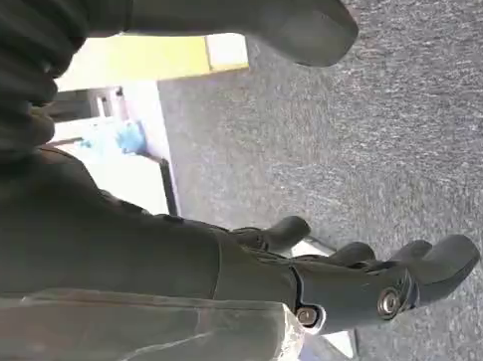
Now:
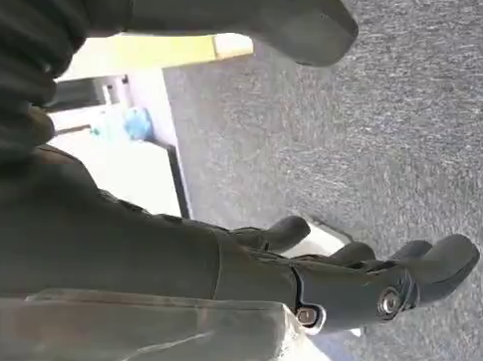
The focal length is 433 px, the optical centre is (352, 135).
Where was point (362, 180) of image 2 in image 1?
[356, 197]
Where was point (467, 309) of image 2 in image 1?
[463, 332]
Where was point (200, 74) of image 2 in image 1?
[195, 87]
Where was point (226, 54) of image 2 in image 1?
[221, 67]
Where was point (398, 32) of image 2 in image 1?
[395, 47]
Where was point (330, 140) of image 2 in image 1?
[324, 156]
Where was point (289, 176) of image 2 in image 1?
[282, 192]
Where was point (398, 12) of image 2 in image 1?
[395, 27]
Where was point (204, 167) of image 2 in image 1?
[197, 181]
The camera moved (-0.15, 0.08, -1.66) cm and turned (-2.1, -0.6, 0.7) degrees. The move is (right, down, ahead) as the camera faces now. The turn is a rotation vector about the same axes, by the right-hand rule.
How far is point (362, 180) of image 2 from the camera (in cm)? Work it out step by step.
Match in image 1: (356, 197)
Lens distortion: small
Corrected for the turn = (356, 197) rotated by (2.1, 0.6, -0.7) degrees = (361, 181)
Parallax in x = 361 − 362 = -1 px, too small to triangulate
Estimated depth ≈ 106.6 cm
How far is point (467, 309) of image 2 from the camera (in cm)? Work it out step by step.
Match in image 1: (463, 332)
Lens distortion: small
Corrected for the turn = (463, 332) rotated by (2.1, 0.6, -0.7) degrees = (468, 312)
Parallax in y = 312 − 309 = 3 px, too small to triangulate
Estimated depth ≈ 85.8 cm
